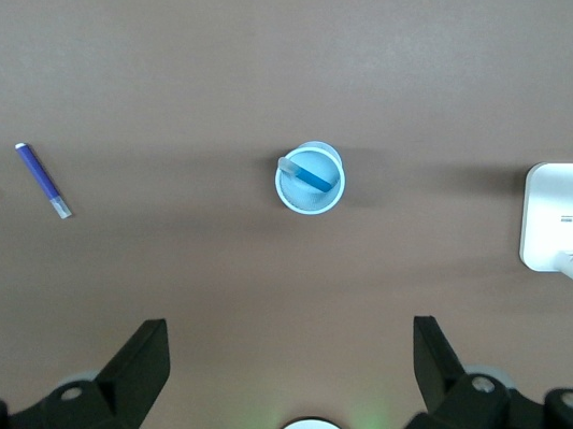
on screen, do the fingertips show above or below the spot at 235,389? above
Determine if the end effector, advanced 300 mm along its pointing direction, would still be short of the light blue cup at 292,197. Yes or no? yes
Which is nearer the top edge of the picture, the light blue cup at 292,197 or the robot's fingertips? the light blue cup at 292,197
